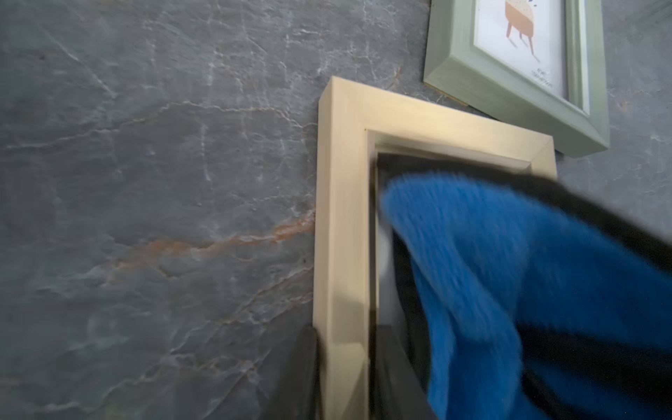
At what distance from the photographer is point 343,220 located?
0.087m

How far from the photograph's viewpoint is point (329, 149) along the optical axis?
0.093 meters

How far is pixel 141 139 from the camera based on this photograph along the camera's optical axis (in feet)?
0.286

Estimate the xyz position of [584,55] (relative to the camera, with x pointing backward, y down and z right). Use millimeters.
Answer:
(-173, -105, 182)

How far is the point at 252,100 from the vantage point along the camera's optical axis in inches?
4.04

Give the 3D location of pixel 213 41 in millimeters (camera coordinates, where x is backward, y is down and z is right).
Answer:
(-100, -66, -53)

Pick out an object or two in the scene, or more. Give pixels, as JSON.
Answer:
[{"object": "cloth", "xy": [510, 272]}]

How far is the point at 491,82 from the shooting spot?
0.131 m

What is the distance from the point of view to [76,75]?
8.2cm

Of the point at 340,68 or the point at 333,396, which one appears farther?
the point at 340,68

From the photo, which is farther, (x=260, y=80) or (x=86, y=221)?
(x=260, y=80)

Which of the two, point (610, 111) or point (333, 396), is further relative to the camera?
point (610, 111)

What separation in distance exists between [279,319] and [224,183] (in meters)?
0.057

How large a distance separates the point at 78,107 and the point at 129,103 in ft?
0.048

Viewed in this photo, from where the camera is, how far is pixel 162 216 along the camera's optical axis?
0.284 feet

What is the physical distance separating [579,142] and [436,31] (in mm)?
126

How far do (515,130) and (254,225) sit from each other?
14.8cm

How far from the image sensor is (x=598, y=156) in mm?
198
